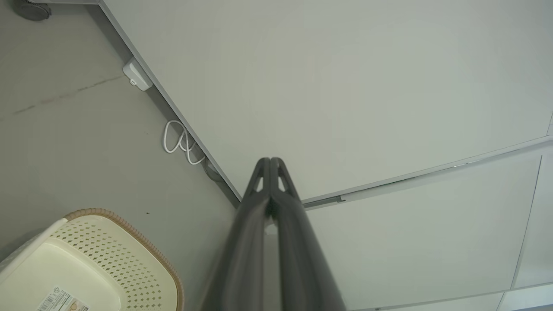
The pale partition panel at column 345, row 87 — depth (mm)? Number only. 652
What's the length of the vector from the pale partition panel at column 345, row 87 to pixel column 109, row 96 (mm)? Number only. 695
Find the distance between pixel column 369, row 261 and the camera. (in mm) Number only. 1148
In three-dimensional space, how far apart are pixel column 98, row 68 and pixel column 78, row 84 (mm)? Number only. 94
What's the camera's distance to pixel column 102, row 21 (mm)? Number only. 630
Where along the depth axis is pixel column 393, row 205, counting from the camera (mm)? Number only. 906
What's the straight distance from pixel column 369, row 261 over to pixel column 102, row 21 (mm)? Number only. 1562
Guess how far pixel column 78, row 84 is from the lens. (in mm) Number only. 510
